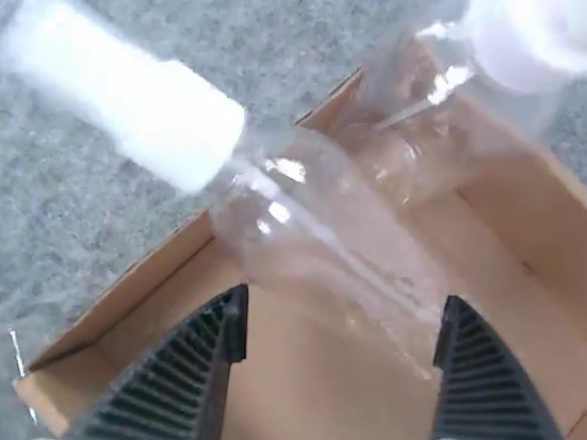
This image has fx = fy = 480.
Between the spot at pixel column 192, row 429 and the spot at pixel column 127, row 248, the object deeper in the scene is the spot at pixel column 127, row 248.
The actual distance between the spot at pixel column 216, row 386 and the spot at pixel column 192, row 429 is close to 0.017 meters.
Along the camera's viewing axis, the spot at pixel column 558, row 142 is 0.221 meters out.
